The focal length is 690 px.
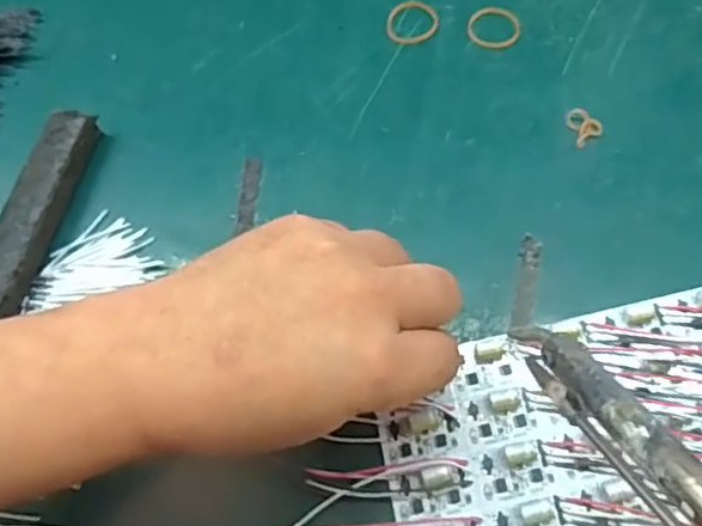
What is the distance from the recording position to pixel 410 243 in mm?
334

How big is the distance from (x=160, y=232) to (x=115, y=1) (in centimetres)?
16.8

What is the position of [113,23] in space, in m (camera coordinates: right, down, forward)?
(-0.141, -0.144, 0.417)

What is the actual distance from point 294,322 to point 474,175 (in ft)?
0.50

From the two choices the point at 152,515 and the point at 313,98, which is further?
the point at 313,98

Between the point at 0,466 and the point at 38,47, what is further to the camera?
the point at 38,47

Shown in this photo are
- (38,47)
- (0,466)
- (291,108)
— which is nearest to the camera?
(0,466)

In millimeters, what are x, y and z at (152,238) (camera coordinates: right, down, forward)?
(-97, -13, 353)

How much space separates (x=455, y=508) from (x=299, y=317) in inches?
4.46

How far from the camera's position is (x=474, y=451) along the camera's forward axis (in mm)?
291

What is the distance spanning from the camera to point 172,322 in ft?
0.77

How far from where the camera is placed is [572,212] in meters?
0.33

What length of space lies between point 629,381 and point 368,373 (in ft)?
0.44

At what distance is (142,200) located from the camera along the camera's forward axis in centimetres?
36.2

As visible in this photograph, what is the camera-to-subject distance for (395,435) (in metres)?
0.30

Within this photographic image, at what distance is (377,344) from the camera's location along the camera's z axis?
22.8 cm

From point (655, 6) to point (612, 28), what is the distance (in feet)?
0.10

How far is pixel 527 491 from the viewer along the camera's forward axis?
11.11 inches

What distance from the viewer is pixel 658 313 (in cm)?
30.3

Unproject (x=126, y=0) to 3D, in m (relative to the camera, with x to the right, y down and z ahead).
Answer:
(-0.136, -0.160, 0.422)

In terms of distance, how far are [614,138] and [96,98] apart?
28.4cm

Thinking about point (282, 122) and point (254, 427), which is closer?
point (254, 427)

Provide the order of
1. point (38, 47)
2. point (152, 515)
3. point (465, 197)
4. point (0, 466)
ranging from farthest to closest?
1. point (38, 47)
2. point (465, 197)
3. point (152, 515)
4. point (0, 466)
